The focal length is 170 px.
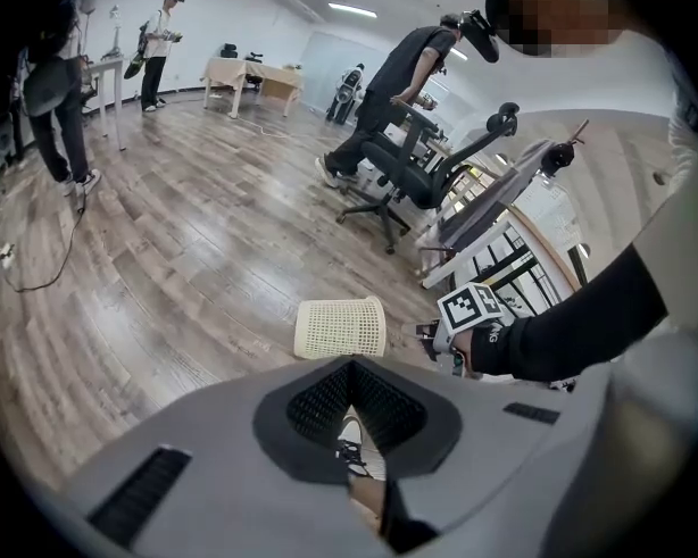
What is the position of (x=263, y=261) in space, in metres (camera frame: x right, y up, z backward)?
(-0.384, 0.074, -0.720)

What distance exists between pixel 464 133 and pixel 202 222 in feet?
18.95

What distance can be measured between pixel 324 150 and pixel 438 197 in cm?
167.2

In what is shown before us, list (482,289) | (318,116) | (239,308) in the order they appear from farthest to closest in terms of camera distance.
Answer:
1. (318,116)
2. (239,308)
3. (482,289)

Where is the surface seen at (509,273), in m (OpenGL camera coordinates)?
(1.264, 0.033, -1.053)

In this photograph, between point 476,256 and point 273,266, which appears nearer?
point 273,266

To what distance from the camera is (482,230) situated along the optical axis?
1024mm

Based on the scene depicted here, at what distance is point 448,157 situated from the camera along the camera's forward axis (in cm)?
70.1

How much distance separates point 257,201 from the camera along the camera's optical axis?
88.7 centimetres

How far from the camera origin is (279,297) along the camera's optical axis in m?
0.68

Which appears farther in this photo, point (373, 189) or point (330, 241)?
point (373, 189)

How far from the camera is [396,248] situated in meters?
1.26

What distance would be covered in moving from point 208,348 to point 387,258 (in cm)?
106.1

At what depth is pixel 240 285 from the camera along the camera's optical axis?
2.039 ft

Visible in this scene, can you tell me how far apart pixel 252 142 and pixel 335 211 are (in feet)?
3.85

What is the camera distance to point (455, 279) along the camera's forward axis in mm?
1303

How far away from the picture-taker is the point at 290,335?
24.38 inches

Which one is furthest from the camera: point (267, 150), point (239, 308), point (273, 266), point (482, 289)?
point (267, 150)

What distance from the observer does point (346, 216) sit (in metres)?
1.19

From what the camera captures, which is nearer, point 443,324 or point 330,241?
point 443,324

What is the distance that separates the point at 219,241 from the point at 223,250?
0.193 feet

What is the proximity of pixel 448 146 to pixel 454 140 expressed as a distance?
3449 mm

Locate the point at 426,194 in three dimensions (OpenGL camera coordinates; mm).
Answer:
(439, 473, -855)
